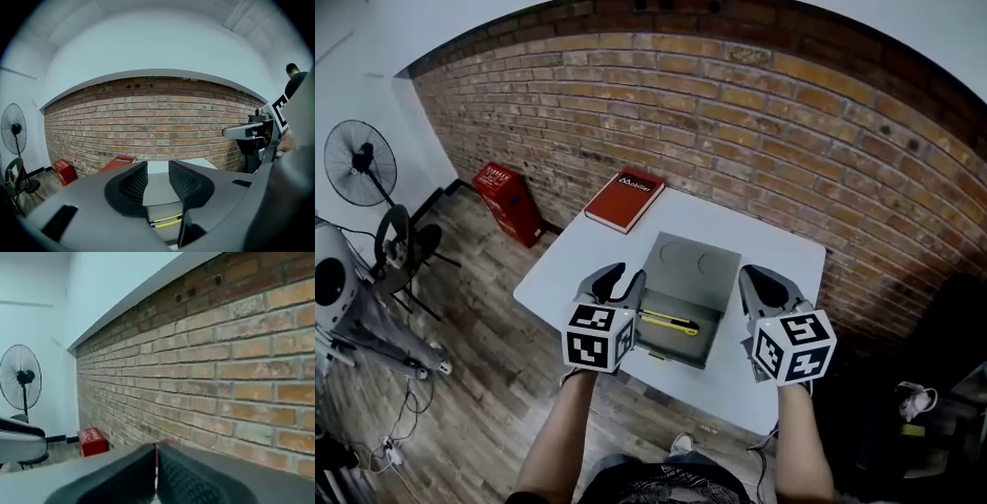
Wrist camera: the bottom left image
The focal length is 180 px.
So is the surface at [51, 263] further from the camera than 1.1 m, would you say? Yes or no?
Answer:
yes
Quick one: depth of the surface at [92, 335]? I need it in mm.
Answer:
1697 mm
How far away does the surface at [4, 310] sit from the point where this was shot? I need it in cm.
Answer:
194.0 cm
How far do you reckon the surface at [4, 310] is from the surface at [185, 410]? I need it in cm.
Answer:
277.1 cm
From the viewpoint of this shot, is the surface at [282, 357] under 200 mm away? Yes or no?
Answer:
no
